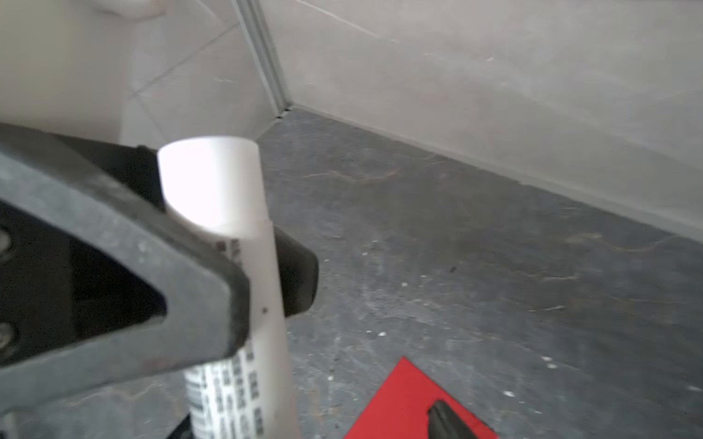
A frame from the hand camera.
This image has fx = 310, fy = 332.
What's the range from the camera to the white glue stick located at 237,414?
6.3 centimetres.
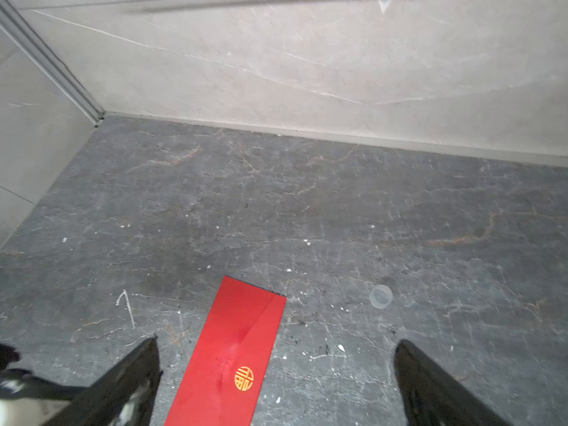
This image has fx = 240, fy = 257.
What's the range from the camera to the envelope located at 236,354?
33.4 centimetres.
